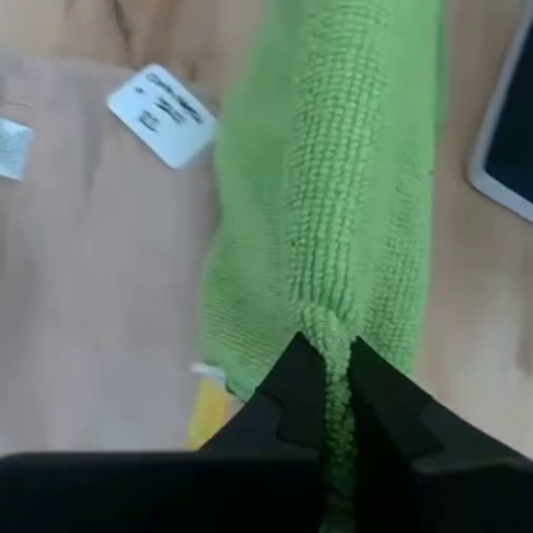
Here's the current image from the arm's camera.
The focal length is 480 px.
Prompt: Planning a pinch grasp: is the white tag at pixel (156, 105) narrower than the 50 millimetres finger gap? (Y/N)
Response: Y

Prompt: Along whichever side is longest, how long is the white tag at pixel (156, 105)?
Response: Approximately 50 millimetres

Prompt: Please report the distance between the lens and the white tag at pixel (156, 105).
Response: Approximately 236 millimetres

